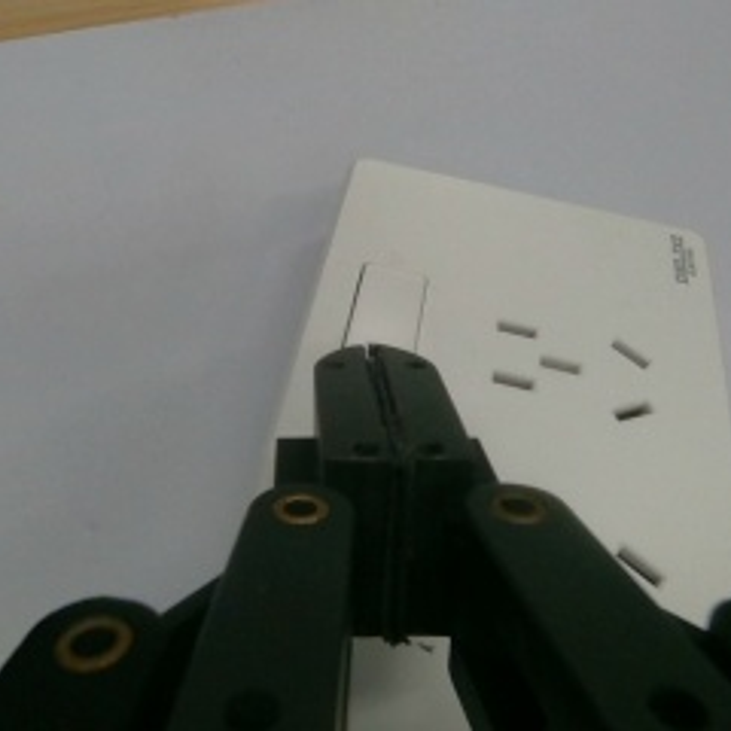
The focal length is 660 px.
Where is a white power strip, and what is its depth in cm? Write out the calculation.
Location: (540, 293)
Opposite edges: (311, 305), (729, 439)
Apparent size = √((729 − 311)² + (439 − 305)²) = 439 px
Actual size ≈ 8.4 cm
Distance from the camera = focal length × actual size / apparent size = 660 × 8.4 / 439 = 12.6 cm
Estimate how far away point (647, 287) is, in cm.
14.3
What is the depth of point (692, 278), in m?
0.146
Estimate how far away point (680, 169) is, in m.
0.205
